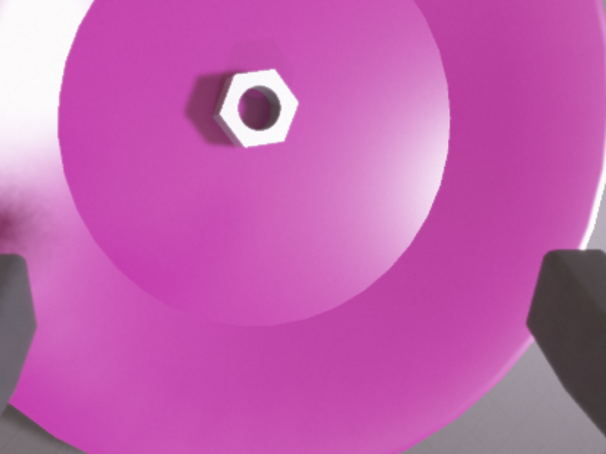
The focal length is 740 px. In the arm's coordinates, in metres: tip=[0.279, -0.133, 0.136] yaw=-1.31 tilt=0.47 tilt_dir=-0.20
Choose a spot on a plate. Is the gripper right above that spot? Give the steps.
Plate: at (201, 241)
Going straight down, the gripper lands at: (178, 232)
Error right in the picture ≈ 0.007 m
Error up in the picture ≈ -0.003 m
Picture right, in the arm's axes = (cos(yaw), sin(yaw)) = (cos(-1.31), sin(-1.31)) = (0.258, -0.966)
Picture up, in the arm's axes = (-sin(yaw), cos(yaw)) = (0.966, 0.258)
Move = error right × picture right + error up × picture up = 0.007 × (0.258, -0.966) + (-0.003) × (0.966, 0.258) = (-0.001, -0.008) m
Target = tip + move = (0.279, -0.133) + (-0.001, -0.008) = (0.278, -0.141) m
Distance to move = √((-0.001)² + (-0.008)²) = 0.008 m
Lined up (within 0.02 m)? 0.008 < 0.02, so yes
